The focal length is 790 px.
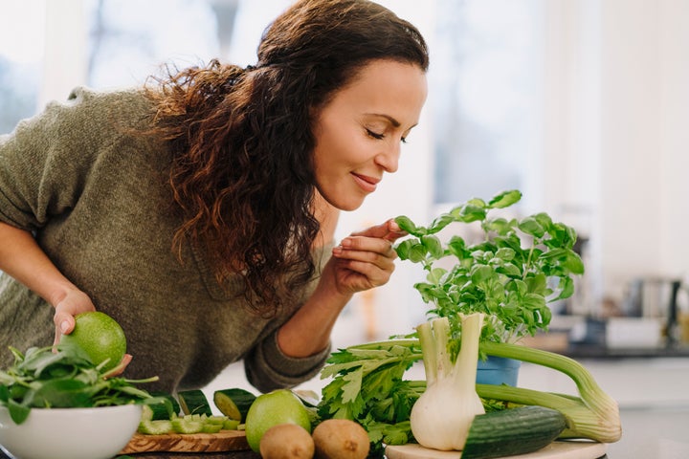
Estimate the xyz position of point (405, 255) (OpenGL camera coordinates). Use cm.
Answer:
(9, -4, -113)

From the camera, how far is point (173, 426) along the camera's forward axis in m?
1.10

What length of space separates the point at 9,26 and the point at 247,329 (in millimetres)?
2256

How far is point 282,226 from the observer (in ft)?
4.58

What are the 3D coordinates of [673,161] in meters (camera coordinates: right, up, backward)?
(1.63, 0.34, -3.91)

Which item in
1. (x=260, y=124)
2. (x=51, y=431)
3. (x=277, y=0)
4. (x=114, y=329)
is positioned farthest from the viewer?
(x=277, y=0)

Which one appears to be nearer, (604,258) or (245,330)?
(245,330)

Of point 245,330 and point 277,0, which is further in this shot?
point 277,0

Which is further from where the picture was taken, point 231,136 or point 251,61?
point 251,61

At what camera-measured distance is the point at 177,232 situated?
53.2 inches

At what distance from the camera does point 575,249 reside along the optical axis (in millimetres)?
3535

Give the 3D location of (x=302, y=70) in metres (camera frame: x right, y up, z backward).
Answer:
(-0.07, 0.27, -1.32)

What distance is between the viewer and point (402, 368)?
3.60ft

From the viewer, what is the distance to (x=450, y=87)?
158 inches

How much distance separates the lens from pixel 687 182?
153 inches

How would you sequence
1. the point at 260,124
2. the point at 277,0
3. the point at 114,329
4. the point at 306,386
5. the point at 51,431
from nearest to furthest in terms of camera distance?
the point at 51,431
the point at 114,329
the point at 260,124
the point at 306,386
the point at 277,0

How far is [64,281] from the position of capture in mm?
1355

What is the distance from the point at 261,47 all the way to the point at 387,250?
44 centimetres

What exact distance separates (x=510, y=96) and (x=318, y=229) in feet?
9.62

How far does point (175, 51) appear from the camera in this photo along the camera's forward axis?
343cm

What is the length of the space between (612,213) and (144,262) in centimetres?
294

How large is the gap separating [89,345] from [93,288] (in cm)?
41

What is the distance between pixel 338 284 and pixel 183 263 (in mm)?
287
